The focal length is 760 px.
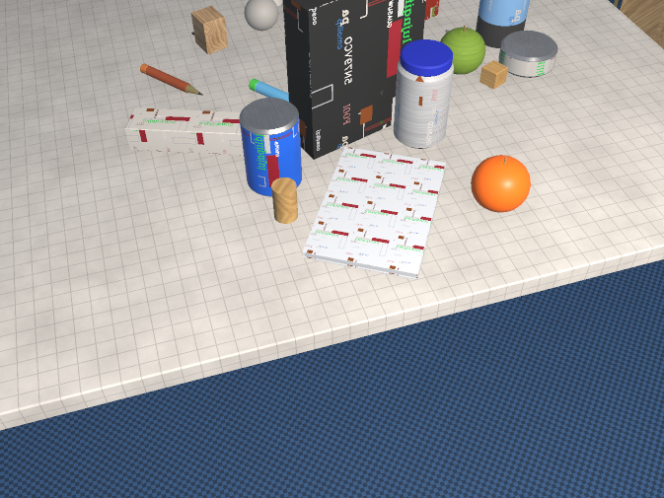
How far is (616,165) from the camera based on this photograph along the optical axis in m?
1.031

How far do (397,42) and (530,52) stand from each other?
26.7cm

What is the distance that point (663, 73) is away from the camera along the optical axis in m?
1.174

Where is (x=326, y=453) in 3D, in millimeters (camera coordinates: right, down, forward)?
(-14, 461, 1714)

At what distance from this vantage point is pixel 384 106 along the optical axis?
106.0 cm

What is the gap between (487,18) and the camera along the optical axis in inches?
47.32

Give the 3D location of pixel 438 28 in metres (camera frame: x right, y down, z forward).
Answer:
(0.177, -0.368, 1.273)

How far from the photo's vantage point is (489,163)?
939 millimetres

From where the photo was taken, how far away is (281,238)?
3.098ft

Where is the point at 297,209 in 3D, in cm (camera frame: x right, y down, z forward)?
(-4.4, -5.0, 96.1)

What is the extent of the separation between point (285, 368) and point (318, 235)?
3.258ft

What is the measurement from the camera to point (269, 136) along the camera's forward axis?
918mm

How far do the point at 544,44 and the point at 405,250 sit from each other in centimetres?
46.8

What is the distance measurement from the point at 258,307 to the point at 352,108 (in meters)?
0.320

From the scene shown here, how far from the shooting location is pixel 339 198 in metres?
0.978

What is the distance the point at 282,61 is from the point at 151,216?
15.08 inches

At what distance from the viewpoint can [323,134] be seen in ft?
3.361
